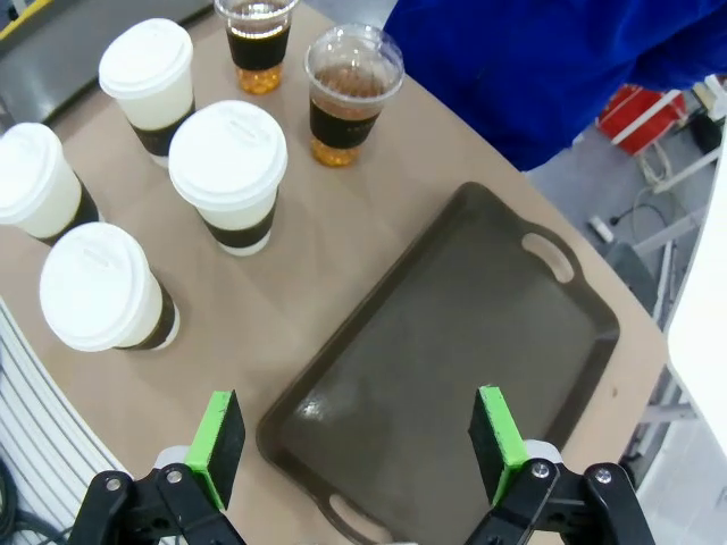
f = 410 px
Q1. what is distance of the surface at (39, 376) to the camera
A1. 46.5 cm

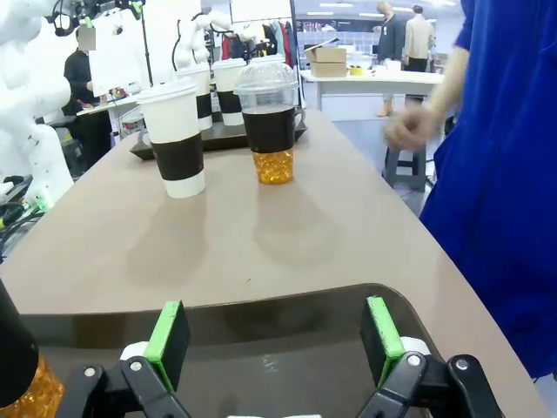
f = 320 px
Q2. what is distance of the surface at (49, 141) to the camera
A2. 69.5 cm

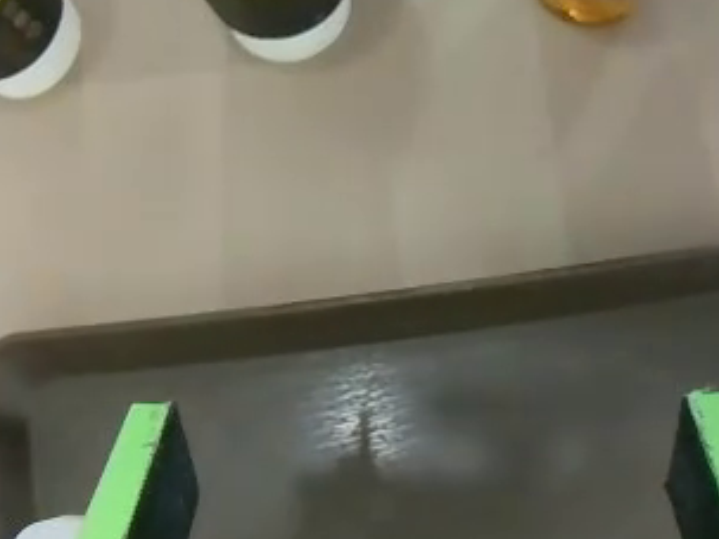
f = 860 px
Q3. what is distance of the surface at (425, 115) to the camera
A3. 39.0 cm

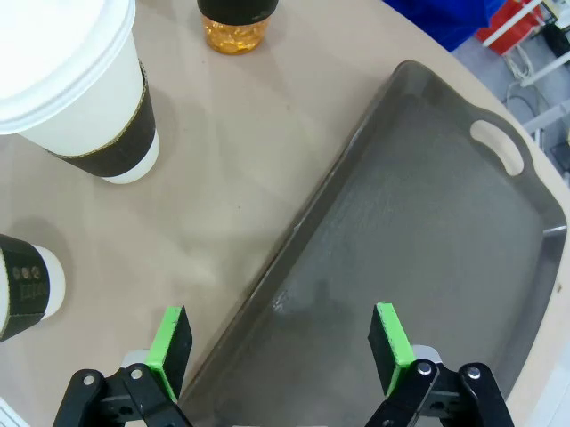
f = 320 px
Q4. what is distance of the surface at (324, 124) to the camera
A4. 27.3 cm

